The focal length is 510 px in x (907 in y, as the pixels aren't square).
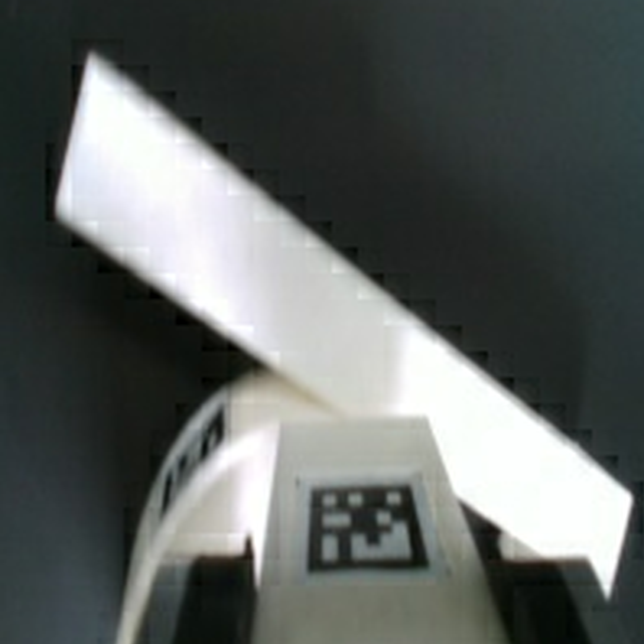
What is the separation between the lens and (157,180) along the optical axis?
11.9 cm

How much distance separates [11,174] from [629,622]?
234 millimetres

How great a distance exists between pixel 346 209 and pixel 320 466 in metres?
0.078

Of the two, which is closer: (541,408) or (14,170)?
(14,170)

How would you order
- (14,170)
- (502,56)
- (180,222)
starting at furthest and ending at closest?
(502,56) > (14,170) > (180,222)

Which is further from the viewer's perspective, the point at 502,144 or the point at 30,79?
the point at 502,144

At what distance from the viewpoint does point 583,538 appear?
158 mm

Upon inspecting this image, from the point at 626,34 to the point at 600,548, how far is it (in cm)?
9.8

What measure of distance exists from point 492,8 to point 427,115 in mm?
29

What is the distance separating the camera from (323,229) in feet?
0.528

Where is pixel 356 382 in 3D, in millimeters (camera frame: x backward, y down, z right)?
(-136, 9, 9)

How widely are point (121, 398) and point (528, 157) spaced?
0.451ft

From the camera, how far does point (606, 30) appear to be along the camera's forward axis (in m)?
0.173

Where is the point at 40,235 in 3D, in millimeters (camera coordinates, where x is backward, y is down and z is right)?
(-145, -13, -78)

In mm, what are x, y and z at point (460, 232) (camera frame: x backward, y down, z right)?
(-170, -17, 46)

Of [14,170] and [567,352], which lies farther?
[567,352]

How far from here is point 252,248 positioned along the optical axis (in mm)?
126

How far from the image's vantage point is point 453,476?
0.477 ft

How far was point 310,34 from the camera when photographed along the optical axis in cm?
15.3

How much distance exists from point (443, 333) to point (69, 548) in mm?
123

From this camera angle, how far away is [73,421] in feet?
0.499

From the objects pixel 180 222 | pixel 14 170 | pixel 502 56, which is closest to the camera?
pixel 180 222

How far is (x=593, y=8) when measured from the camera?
171 mm
